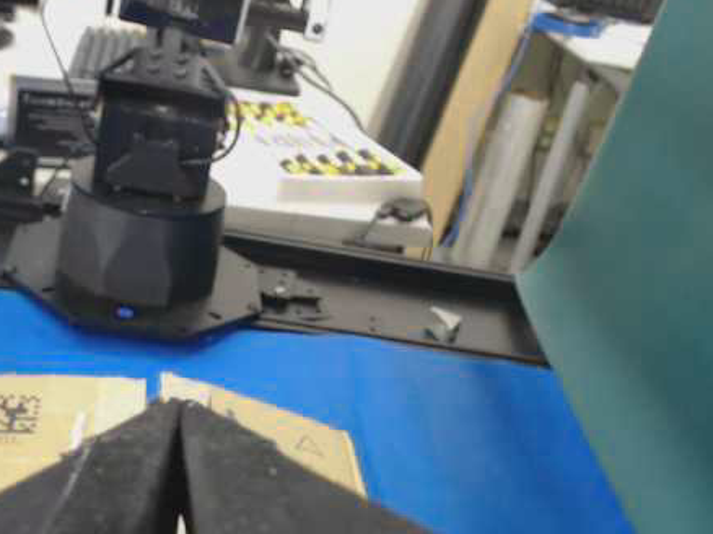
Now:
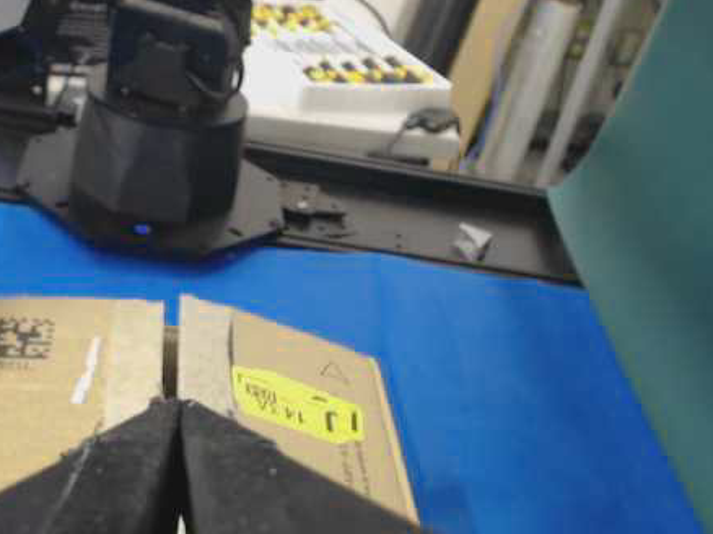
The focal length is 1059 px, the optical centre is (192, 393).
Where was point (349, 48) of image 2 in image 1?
[323, 142]
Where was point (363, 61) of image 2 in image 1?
[337, 154]
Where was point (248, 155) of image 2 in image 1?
[226, 242]
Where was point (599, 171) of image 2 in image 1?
[563, 257]
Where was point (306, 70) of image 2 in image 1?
[283, 163]
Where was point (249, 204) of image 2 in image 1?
[228, 289]
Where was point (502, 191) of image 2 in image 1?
[474, 277]
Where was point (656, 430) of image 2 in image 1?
[624, 504]
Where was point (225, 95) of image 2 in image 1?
[204, 186]
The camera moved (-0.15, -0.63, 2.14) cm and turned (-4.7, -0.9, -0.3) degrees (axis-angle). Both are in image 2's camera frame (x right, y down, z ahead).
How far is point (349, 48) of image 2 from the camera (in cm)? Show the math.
In image 1: (323, 142)
Lens distortion: small
With the camera's turn undone = (323, 142) rotated by (4.7, 0.9, 0.3) degrees = (345, 48)
Disparity in x = 345 - 349 = -4 px, too small to triangulate
Depth by eye ≈ 131.6 cm
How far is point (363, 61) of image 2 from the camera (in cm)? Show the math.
In image 1: (337, 154)
Lens distortion: small
With the camera's turn undone = (337, 154) rotated by (4.7, 0.9, 0.3) degrees = (359, 61)
Disparity in x = 359 - 363 = -4 px, too small to triangulate
Depth by eye ≈ 127.9 cm
